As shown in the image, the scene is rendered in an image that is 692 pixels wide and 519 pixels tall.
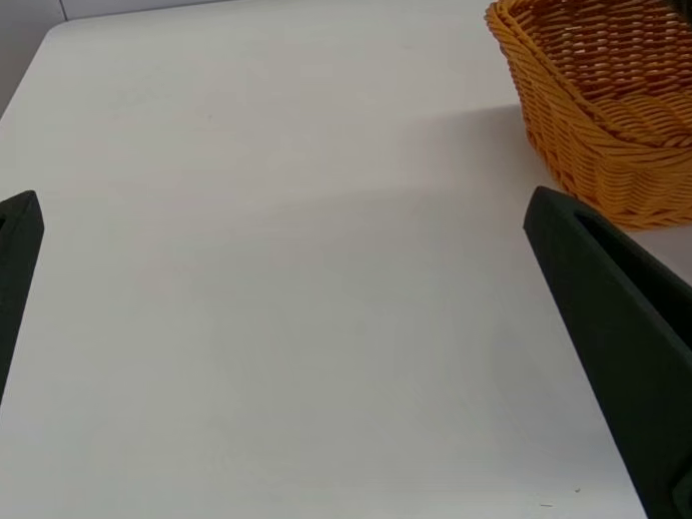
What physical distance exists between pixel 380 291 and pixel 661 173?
6.31 inches

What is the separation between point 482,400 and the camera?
0.34 meters

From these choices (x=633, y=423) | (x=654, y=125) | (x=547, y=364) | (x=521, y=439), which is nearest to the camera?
(x=633, y=423)

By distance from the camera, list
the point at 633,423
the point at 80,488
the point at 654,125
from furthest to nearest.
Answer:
the point at 654,125 → the point at 80,488 → the point at 633,423

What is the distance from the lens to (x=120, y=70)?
22.11 inches

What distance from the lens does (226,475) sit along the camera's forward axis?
1.000 feet

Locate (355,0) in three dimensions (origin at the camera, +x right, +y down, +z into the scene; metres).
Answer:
(0.008, -0.263, 0.654)

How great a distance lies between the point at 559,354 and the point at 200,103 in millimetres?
335

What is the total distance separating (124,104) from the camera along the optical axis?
1.711 ft

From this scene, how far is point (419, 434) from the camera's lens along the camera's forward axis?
32.4 cm

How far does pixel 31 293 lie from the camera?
371 mm

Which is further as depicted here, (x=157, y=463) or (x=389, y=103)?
(x=389, y=103)

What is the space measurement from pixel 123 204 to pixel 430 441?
257mm

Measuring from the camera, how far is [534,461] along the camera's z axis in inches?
12.51

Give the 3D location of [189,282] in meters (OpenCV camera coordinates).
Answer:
(-0.096, 0.014, 0.387)

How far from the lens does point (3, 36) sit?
62.4 centimetres

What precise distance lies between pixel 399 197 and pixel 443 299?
90 mm

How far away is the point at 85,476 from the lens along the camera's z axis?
30.0cm

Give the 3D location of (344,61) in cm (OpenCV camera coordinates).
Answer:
(-0.2, -17.5, 57.0)

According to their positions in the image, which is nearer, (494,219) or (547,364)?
(547,364)

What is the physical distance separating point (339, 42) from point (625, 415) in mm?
544

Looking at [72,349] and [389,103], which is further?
[389,103]

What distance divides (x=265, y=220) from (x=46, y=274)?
0.15 meters
